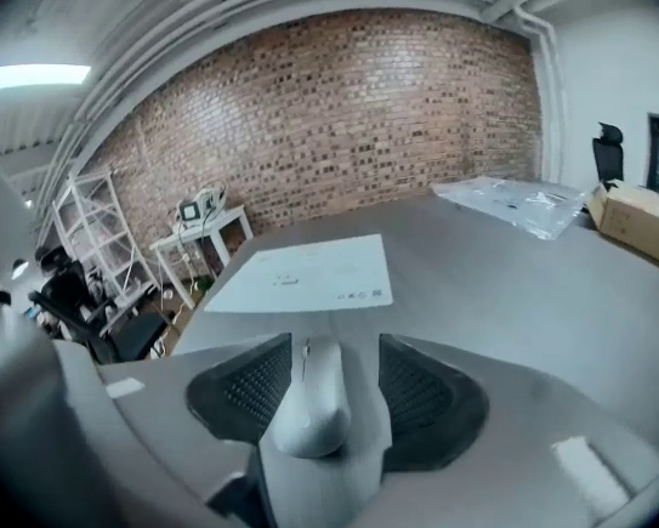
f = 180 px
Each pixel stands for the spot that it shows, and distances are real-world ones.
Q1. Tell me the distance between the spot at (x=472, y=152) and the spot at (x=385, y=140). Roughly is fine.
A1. 101 cm

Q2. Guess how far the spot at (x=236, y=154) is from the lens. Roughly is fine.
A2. 147 cm

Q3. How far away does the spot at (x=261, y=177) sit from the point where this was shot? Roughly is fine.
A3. 159 cm

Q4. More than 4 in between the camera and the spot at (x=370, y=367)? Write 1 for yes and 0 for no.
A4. 1

